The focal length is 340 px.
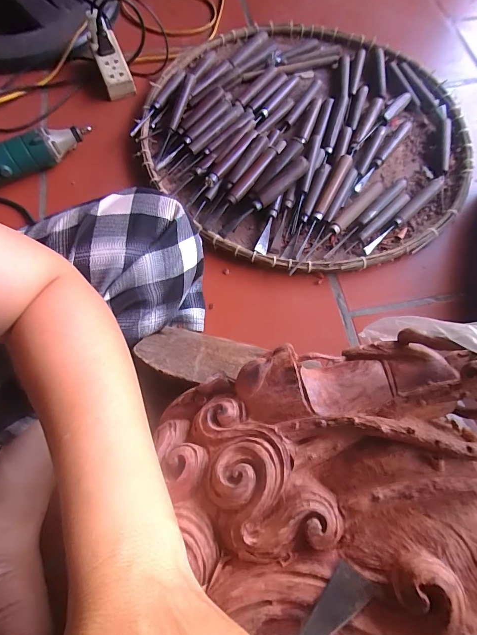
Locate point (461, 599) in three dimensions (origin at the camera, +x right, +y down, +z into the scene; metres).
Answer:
(0.093, 0.118, 0.146)

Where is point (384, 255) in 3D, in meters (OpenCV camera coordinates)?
(0.202, -0.087, 0.466)

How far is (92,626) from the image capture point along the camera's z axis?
0.126 meters

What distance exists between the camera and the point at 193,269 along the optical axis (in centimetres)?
38.4

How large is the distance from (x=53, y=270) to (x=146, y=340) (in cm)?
12.7

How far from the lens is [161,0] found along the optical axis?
656mm

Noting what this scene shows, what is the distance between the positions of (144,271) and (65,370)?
0.149 metres

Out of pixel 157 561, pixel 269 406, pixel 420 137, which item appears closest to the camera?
pixel 157 561

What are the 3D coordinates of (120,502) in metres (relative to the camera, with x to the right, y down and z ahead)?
(-0.056, 0.088, 0.164)

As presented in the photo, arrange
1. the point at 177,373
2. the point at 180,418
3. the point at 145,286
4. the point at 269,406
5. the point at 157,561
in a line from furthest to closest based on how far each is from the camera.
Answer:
the point at 145,286 → the point at 177,373 → the point at 180,418 → the point at 269,406 → the point at 157,561

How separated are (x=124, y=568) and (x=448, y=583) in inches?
5.38

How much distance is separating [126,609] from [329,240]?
45.8cm

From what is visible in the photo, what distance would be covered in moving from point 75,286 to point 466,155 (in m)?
0.590

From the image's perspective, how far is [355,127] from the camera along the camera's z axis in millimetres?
541

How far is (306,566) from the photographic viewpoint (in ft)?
0.606

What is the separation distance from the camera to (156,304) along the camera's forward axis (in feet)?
1.142

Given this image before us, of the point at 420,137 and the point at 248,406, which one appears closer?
the point at 248,406

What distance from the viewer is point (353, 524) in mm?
191

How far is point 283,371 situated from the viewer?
23.7 cm

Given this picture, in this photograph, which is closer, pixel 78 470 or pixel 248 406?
pixel 78 470

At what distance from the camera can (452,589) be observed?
0.483ft

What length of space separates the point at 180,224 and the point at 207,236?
12.2 centimetres

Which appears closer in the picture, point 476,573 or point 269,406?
point 476,573
